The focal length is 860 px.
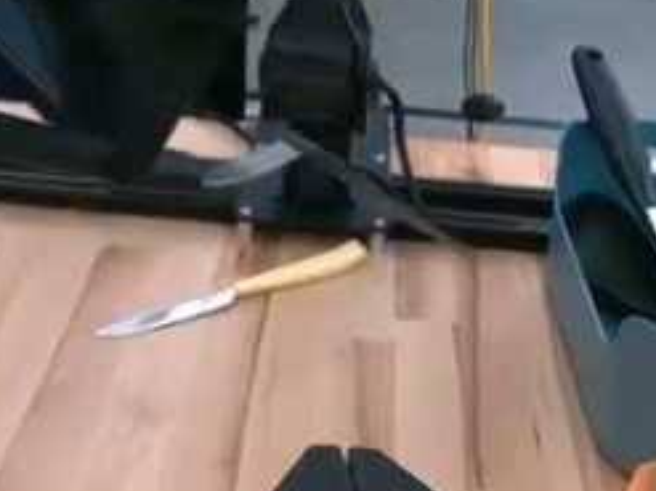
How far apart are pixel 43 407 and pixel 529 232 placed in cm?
40.4

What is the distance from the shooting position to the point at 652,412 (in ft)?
1.58

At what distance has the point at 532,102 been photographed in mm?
3074

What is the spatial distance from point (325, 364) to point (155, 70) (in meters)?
0.31

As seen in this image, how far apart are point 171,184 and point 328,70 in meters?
0.17

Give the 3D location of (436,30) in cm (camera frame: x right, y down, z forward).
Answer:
(41.8, -83.3, 352.3)

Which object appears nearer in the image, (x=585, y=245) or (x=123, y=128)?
(x=123, y=128)

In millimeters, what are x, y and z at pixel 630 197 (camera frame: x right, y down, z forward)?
(205, -31, 607)

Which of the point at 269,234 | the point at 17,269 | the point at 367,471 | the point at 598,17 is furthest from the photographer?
the point at 598,17

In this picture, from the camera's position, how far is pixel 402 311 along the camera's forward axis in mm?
638

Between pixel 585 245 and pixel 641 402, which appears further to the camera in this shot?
pixel 585 245

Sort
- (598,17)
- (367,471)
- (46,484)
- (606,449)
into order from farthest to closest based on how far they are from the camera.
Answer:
(598,17), (606,449), (46,484), (367,471)

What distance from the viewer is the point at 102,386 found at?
0.55 m

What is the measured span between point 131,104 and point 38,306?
329 millimetres

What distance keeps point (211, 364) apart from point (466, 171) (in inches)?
13.80

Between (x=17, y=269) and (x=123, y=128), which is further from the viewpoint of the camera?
(x=17, y=269)

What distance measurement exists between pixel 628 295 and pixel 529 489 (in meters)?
0.19

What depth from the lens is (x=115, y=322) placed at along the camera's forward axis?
60.0cm

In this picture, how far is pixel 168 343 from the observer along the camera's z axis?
58.8 centimetres

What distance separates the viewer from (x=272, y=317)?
620 millimetres

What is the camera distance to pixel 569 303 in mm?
592

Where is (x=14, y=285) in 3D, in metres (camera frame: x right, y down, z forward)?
(-0.234, 0.030, 0.628)

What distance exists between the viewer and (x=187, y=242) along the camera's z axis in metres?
0.69
